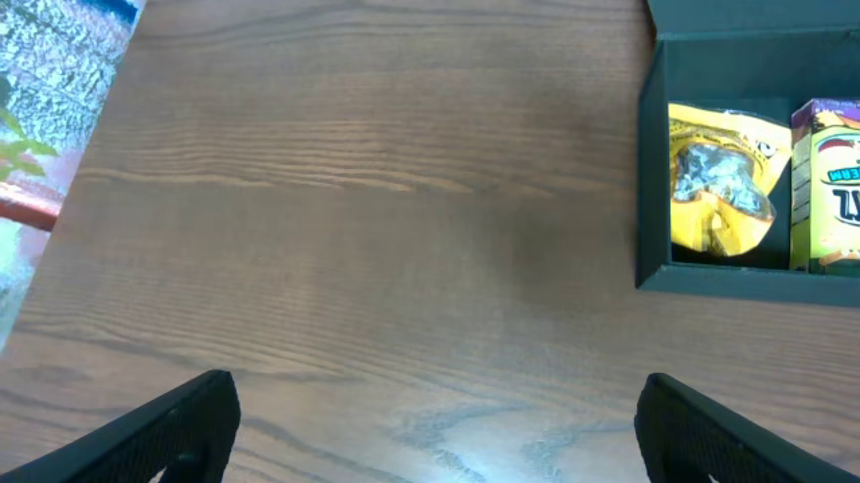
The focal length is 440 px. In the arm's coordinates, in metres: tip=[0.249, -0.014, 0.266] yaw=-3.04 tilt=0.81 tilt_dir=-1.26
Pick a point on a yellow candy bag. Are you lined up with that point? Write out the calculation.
Yellow candy bag: pixel (730, 148)
Going straight down, the gripper lands at: (503, 394)
Error right in the image ≈ 0.178 m
Error up in the image ≈ 0.175 m
Image right, in the arm's axes = (cos(yaw), sin(yaw)) = (cos(-3.04), sin(-3.04)) = (-0.995, -0.101)
Image up, in the arm's axes = (-sin(yaw), cos(yaw)) = (0.101, -0.995)
Move = error right × image right + error up × image up = 0.178 × (-0.995, -0.101) + 0.175 × (0.101, -0.995) = (-0.159, -0.192) m
Target = tip + move = (0.249, -0.014) + (-0.159, -0.192) = (0.090, -0.206) m
Length of the move = √((-0.159)² + (-0.192)²) = 0.249 m
Lined up (within 0.02 m)? 0.249 ≥ 0.02, so no
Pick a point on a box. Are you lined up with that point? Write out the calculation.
Box: pixel (754, 55)
Going straight down, the gripper lands at: (503, 394)
Error right in the image ≈ 0.203 m
Error up in the image ≈ 0.246 m
Image right, in the arm's axes = (cos(yaw), sin(yaw)) = (cos(-3.04), sin(-3.04)) = (-0.995, -0.101)
Image up, in the arm's axes = (-sin(yaw), cos(yaw)) = (0.101, -0.995)
Move = error right × image right + error up × image up = 0.203 × (-0.995, -0.101) + 0.246 × (0.101, -0.995) = (-0.177, -0.265) m
Target = tip + move = (0.249, -0.014) + (-0.177, -0.265) = (0.072, -0.279) m
Length of the move = √((-0.177)² + (-0.265)²) = 0.319 m
Lined up (within 0.02 m)? 0.319 ≥ 0.02, so no
